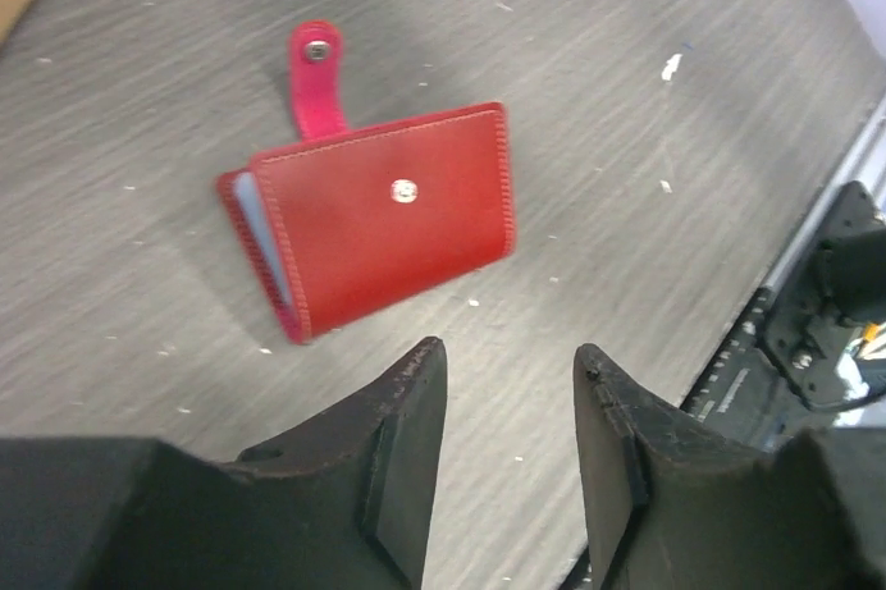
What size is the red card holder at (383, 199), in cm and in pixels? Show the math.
Actual size ≈ 11.8 cm
Edges: (252, 260), (507, 151)
Size in pixels = √((507 − 252)² + (260 − 151)²) = 277 px
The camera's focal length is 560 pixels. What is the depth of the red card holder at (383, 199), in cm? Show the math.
Depth = focal length × actual size / size in pixels = 560 × 11.8 / 277 = 23.9 cm
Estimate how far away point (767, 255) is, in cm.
39.1
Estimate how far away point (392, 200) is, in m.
0.22
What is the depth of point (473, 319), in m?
0.27
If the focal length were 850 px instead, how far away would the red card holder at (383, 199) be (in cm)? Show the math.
Depth = focal length × actual size / size in pixels = 850 × 11.8 / 277 = 36.2 cm
